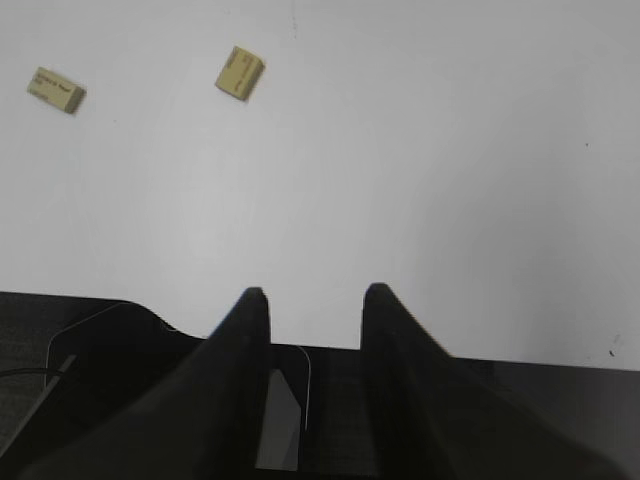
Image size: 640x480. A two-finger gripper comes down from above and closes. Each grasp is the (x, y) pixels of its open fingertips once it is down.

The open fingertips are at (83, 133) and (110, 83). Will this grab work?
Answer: No

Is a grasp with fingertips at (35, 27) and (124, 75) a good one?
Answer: No

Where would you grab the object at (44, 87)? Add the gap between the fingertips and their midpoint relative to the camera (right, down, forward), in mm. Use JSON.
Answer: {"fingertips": [[45, 117], [72, 64]], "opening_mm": 43, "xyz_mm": [-189, -94, 355]}

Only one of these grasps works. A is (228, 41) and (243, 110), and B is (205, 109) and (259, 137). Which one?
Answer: A

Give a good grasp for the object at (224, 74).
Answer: [[213, 61], [267, 89]]

